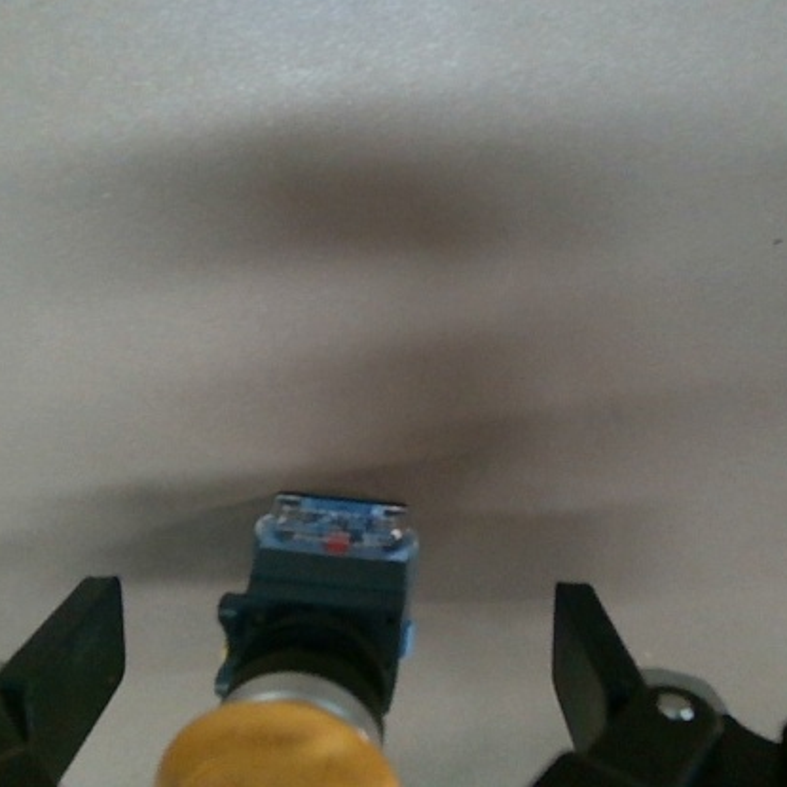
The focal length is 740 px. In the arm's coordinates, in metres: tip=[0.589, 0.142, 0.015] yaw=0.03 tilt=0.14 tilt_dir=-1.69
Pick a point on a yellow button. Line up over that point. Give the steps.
Yellow button: at (279, 755)
Spot straight below the gripper: (351, 548)
Error right in the image ~ -0.005 m
Error up in the image ~ 0.012 m (measured parallel to the ground, though from here the point appears below the landing spot)
Image right, in the arm's axes = (cos(yaw), sin(yaw)) = (cos(0.03), sin(0.03)) = (1.000, 0.030)
Image up, in the arm's axes = (-sin(yaw), cos(yaw)) = (-0.030, 1.000)
Move = error right * image right + error up * image up = -0.005 * (1.000, 0.030) + 0.012 * (-0.030, 1.000) = (-0.005, 0.012) m
Goal = tip + move = (0.589, 0.142) + (-0.005, 0.012) = (0.584, 0.154) m
Distance to move = sqrt((-0.005)**2 + 0.012**2) = 0.013 m
Already lined up (within 0.02 m)? 0.013 < 0.02, so yes
